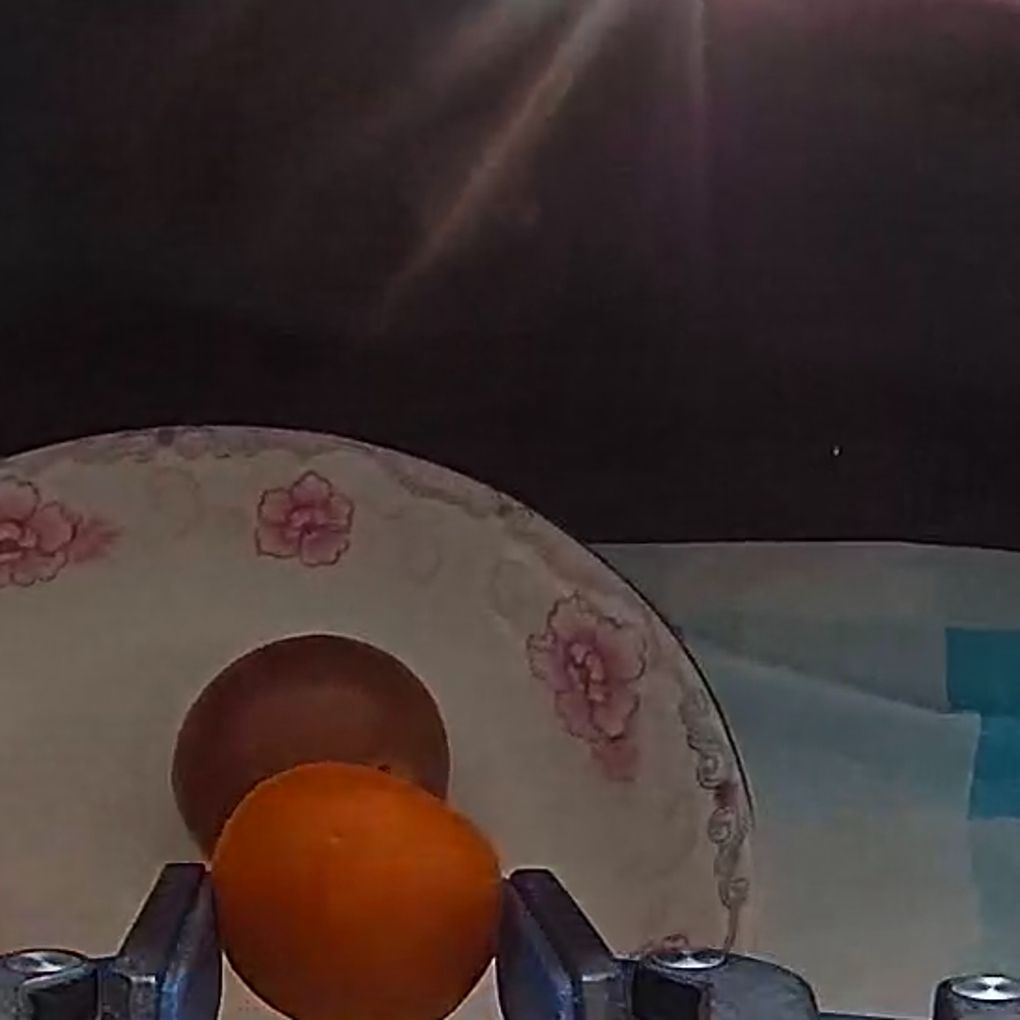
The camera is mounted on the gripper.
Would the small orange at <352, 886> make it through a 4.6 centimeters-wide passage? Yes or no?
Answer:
Yes.
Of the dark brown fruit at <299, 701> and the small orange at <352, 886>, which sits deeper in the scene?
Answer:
The dark brown fruit.
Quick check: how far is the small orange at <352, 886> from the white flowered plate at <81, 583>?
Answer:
Around 14.4 centimeters.
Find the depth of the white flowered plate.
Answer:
Around 26.2 centimeters.
